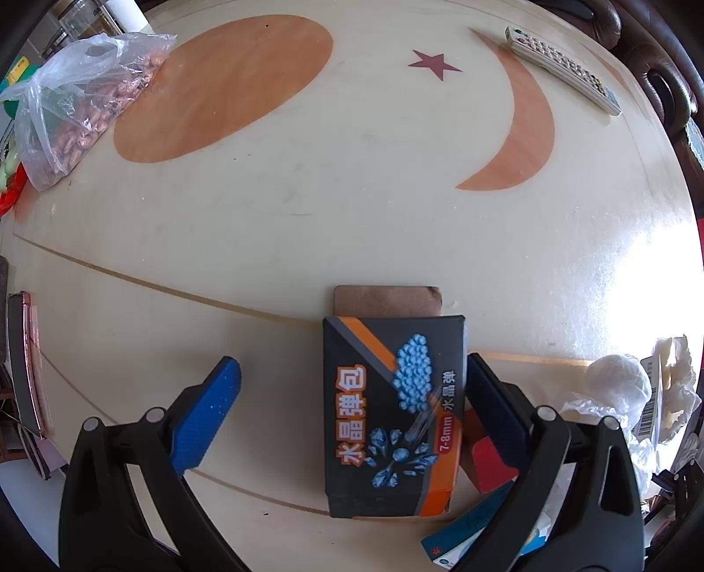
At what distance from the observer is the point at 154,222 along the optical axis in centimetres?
12.8

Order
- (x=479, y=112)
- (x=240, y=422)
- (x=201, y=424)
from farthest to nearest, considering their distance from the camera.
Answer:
(x=479, y=112)
(x=240, y=422)
(x=201, y=424)

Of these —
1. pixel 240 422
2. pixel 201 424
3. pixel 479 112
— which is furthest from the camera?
pixel 479 112

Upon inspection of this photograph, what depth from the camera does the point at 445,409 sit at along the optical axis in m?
0.085

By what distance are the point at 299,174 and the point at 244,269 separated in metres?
0.055

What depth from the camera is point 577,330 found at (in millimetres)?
115

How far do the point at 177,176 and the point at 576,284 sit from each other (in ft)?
0.811

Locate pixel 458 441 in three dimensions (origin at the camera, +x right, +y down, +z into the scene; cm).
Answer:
(3.9, 5.8, 8.2)

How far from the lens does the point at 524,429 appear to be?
61 mm

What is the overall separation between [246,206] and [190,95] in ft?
0.420

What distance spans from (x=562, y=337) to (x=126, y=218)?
0.276m

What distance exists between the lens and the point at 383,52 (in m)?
0.143

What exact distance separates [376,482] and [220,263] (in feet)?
0.394

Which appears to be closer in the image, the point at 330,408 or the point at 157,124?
the point at 330,408

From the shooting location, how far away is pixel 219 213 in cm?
12.7

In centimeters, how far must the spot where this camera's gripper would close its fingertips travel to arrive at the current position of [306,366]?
2.5

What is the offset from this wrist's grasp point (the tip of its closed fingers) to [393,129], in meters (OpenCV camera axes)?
(0.023, -0.120, 0.001)

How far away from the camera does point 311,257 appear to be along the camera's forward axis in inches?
4.84

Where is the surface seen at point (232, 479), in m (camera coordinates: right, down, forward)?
(-0.065, 0.106, 0.108)

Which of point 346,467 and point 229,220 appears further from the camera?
point 229,220

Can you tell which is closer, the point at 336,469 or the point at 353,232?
the point at 336,469

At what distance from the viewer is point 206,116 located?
0.453 ft

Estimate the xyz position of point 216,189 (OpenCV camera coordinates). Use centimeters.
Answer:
(-7.4, -5.2, 12.9)

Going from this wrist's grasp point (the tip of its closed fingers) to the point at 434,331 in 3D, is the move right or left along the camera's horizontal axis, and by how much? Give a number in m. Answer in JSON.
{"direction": "right", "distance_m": 0.029}

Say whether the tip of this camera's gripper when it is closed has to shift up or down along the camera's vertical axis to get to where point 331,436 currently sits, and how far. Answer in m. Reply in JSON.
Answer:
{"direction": "down", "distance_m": 0.019}

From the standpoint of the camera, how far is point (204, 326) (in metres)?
0.119

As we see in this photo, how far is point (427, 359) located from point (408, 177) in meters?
0.089
